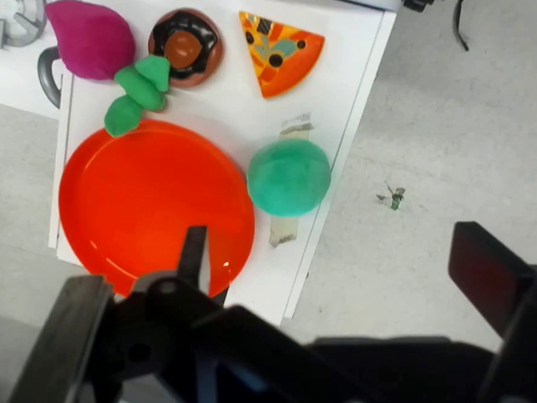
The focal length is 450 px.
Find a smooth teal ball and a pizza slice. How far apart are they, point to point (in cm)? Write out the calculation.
Smooth teal ball: pixel (290, 178), depth ~ 33.4 cm
Pizza slice: pixel (280, 53), depth ~ 34.4 cm
Offset in the image plane ~ 9.6 cm
Depth offset = 34.4 - 33.4 = 1.0 cm
Distance = sqrt(offset in the image plane**2 + depth offset**2) = sqrt(9.6**2 + 1.0**2) = 9.7 cm
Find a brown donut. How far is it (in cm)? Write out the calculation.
Pixel: (186, 48)
Opposite edges: (166, 14), (208, 77)
Size in pixels = sqrt((208 - 166)**2 + (77 - 14)**2) = 76 px
Physical size ~ 5.6 cm
Distance = focal length * physical size / size in pixels = 450 * 5.6 / 76 = 33.2 cm
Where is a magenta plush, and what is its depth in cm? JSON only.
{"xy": [97, 39], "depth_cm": 33.6}
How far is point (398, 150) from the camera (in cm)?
119.9
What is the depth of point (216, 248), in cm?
42.0
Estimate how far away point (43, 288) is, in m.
1.581
